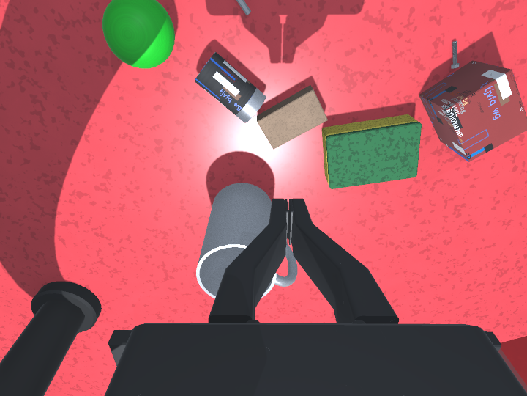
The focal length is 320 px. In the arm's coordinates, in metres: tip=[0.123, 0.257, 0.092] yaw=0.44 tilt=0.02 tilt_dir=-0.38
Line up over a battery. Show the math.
Battery: at (230, 88)
Where the gripper would land: (276, 132)
Offset right in the image ≈ -0.044 m
Offset up in the image ≈ 0.044 m
Image right, in the arm's axes = (cos(yaw), sin(yaw)) = (cos(0.44), sin(0.44)) = (0.905, 0.426)
Image up, in the arm's axes = (-sin(yaw), cos(yaw)) = (-0.426, 0.905)
Move = offset right × image right + offset up × image up = -0.044 × (0.905, 0.426) + 0.044 × (-0.426, 0.905) = (-0.059, 0.021) m
Target = tip + move = (0.123, 0.257) + (-0.059, 0.021) = (0.064, 0.278) m
Length of the move = √((-0.059)² + 0.021²) = 0.063 m
Lined up to begin with (within 0.02 m)? 0.063 ≥ 0.02, so no
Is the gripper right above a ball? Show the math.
Ball: at (138, 32)
Where the gripper would land: (276, 132)
Offset right in the image ≈ -0.109 m
Offset up in the image ≈ 0.090 m
Image right, in the arm's axes = (cos(yaw), sin(yaw)) = (cos(0.44), sin(0.44)) = (0.905, 0.426)
Image up, in the arm's axes = (-sin(yaw), cos(yaw)) = (-0.426, 0.905)
Move = offset right × image right + offset up × image up = -0.109 × (0.905, 0.426) + 0.090 × (-0.426, 0.905) = (-0.137, 0.035) m
Target = tip + move = (0.123, 0.257) + (-0.137, 0.035) = (-0.014, 0.292) m
Length of the move = √((-0.137)² + 0.035²) = 0.141 m
Lined up (within 0.02 m)? 0.141 ≥ 0.02, so no
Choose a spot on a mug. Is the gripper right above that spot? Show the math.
Mug: at (236, 229)
Where the gripper would land: (276, 132)
Offset right in the image ≈ -0.038 m
Offset up in the image ≈ -0.069 m
Image right, in the arm's axes = (cos(yaw), sin(yaw)) = (cos(0.44), sin(0.44)) = (0.905, 0.426)
Image up, in the arm's axes = (-sin(yaw), cos(yaw)) = (-0.426, 0.905)
Move = offset right × image right + offset up × image up = -0.038 × (0.905, 0.426) + (-0.069) × (-0.426, 0.905) = (-0.005, -0.079) m
Target = tip + move = (0.123, 0.257) + (-0.005, -0.079) = (0.118, 0.178) m
Length of the move = √((-0.005)² + (-0.079)²) = 0.079 m
Lined up (within 0.02 m)? 0.079 ≥ 0.02, so no
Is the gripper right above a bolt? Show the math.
Bolt: at (454, 55)
Where the gripper would land: (276, 132)
Offset right in the image ≈ 0.168 m
Offset up in the image ≈ 0.068 m
Image right, in the arm's axes = (cos(yaw), sin(yaw)) = (cos(0.44), sin(0.44)) = (0.905, 0.426)
Image up, in the arm's axes = (-sin(yaw), cos(yaw)) = (-0.426, 0.905)
Move = offset right × image right + offset up × image up = 0.168 × (0.905, 0.426) + 0.068 × (-0.426, 0.905) = (0.123, 0.133) m
Target = tip + move = (0.123, 0.257) + (0.123, 0.133) = (0.246, 0.390) m
Length of the move = √(0.123² + 0.133²) = 0.181 m
Lined up (within 0.02 m)? 0.181 ≥ 0.02, so no
